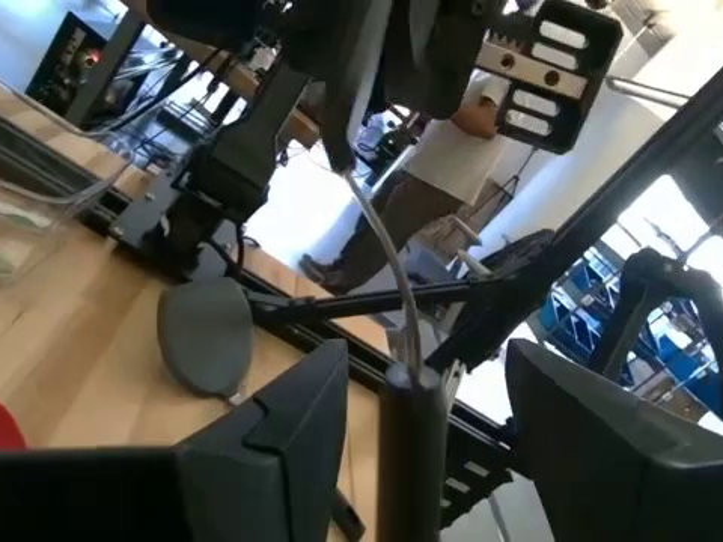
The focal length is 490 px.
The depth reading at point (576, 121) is 207 millimeters.
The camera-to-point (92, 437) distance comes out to 353 millimeters.
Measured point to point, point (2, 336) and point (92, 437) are 101 millimeters apart.
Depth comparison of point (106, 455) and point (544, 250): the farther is point (544, 250).
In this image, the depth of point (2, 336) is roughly 366 millimeters.
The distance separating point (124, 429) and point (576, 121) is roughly 368 millimeters.
